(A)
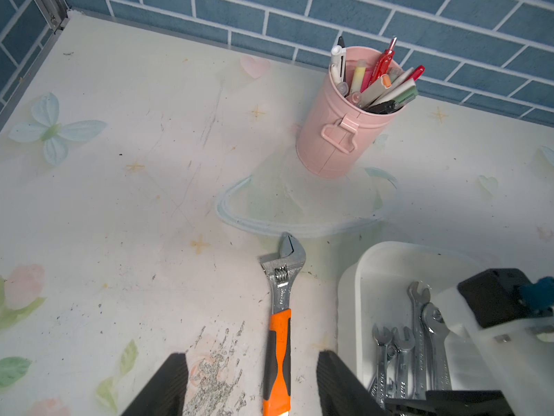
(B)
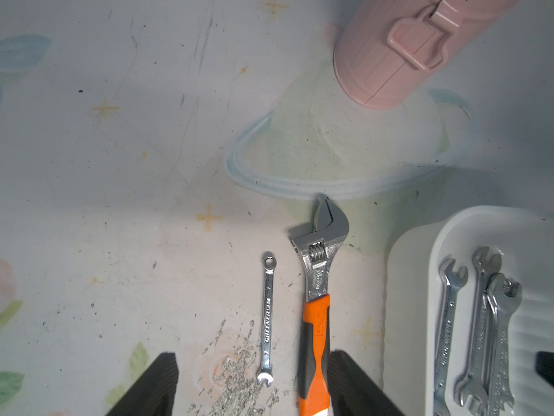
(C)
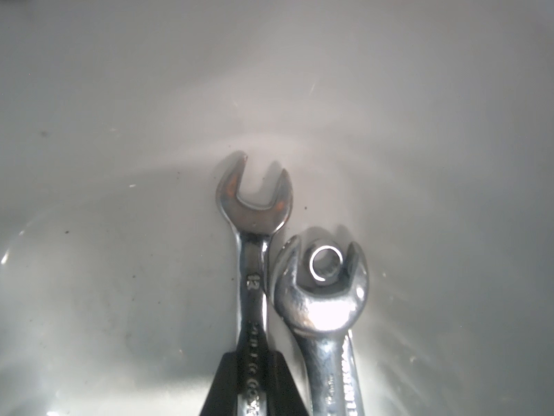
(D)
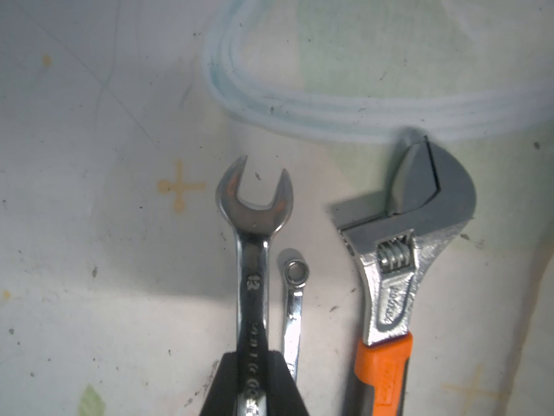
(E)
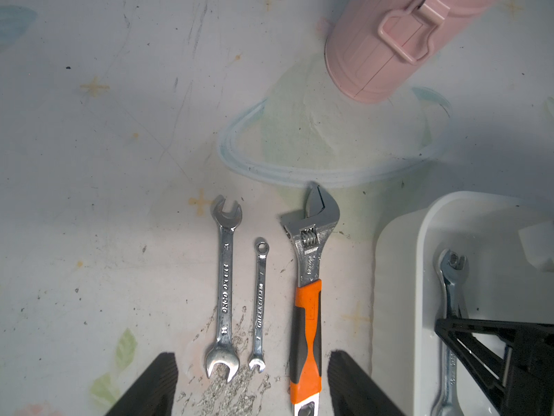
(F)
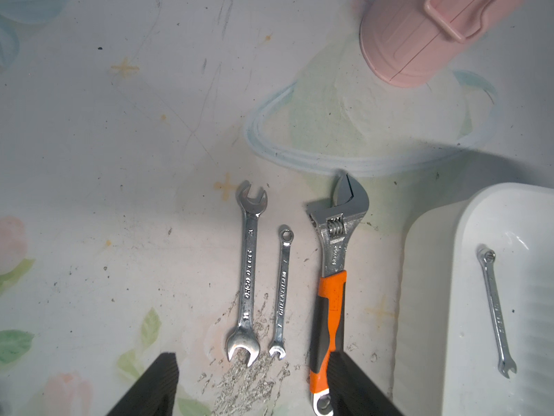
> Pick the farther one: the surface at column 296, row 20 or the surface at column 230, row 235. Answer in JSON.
{"answer": "surface at column 296, row 20"}
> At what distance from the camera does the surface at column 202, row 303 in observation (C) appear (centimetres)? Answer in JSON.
{"answer_cm": 8.7}
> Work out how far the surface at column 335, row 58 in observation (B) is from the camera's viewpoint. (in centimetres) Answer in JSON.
{"answer_cm": 25.7}
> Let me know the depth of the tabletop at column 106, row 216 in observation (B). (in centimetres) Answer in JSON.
{"answer_cm": 19.8}
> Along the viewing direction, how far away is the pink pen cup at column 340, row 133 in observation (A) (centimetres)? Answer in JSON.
{"answer_cm": 28.1}
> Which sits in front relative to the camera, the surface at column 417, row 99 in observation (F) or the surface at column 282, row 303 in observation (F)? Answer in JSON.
{"answer": "surface at column 282, row 303 in observation (F)"}
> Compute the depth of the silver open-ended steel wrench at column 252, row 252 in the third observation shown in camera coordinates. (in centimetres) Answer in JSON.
{"answer_cm": 8.3}
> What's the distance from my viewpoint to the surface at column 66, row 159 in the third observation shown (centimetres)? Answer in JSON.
{"answer_cm": 7.4}
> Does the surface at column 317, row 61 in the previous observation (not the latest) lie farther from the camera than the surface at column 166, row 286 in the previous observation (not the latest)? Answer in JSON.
{"answer": true}
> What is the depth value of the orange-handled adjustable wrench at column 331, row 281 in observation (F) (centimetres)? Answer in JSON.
{"answer_cm": 21.2}
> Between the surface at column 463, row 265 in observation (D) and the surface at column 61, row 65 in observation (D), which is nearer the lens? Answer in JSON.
{"answer": "surface at column 61, row 65 in observation (D)"}
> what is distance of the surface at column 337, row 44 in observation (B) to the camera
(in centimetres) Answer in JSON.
{"answer_cm": 26.0}
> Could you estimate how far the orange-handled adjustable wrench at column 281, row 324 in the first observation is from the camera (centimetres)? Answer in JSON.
{"answer_cm": 25.5}
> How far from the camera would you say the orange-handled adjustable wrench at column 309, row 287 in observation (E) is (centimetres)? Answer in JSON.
{"answer_cm": 21.5}
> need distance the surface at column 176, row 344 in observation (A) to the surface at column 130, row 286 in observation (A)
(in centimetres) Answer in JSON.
{"answer_cm": 8.1}
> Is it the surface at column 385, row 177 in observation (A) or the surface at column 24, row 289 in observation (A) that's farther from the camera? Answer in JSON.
{"answer": "surface at column 385, row 177 in observation (A)"}
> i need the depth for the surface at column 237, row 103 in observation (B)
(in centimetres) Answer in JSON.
{"answer_cm": 23.6}
